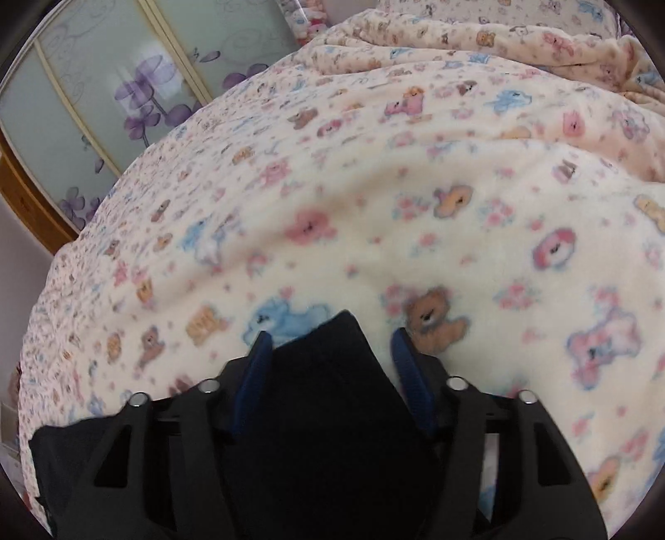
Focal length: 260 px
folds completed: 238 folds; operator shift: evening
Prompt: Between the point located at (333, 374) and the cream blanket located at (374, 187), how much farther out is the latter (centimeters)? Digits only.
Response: 5.8

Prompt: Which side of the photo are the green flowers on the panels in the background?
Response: They're on the left, but they're purple.

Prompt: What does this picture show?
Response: A gripper is over a black cloth lying on a cream blanket printed with small animals, with flower-patterned panels behind it.

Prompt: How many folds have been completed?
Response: 238 folds have been completed.

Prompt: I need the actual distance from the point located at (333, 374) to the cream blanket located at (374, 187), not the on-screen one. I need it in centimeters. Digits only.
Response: 11.4

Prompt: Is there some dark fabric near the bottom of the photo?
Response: Yes, there is.

